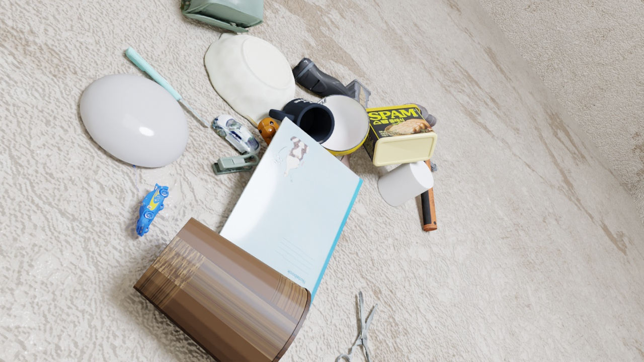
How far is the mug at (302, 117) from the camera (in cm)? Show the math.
Edge pixels: (271, 109), (327, 139)
Actual span across the line of sight ~ 11.1 cm
Span in pixels = sqrt((327 - 271)**2 + (139 - 109)**2) = 64 px
Focal length ~ 460 px
Depth = focal length * actual span / span in pixels = 460 * 11.1 / 64 = 79.8 cm
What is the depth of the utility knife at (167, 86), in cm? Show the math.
Edge pixels: (126, 49), (207, 127)
Actual span across the line of sight ~ 17.3 cm
Span in pixels = sqrt((207 - 126)**2 + (127 - 49)**2) = 112 px
Depth = focal length * actual span / span in pixels = 460 * 17.3 / 112 = 71.1 cm
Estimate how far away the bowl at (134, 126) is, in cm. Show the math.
Edge pixels: (81, 119), (186, 119)
Actual span across the line of sight ~ 14.4 cm
Span in pixels = 186 - 81 = 105 px
Depth = focal length * actual span / span in pixels = 460 * 14.4 / 105 = 63.1 cm
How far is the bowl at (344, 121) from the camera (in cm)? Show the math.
Edge pixels: (344, 95), (344, 155)
Actual span across the line of sight ~ 11.7 cm
Span in pixels = 155 - 95 = 60 px
Depth = focal length * actual span / span in pixels = 460 * 11.7 / 60 = 89.7 cm
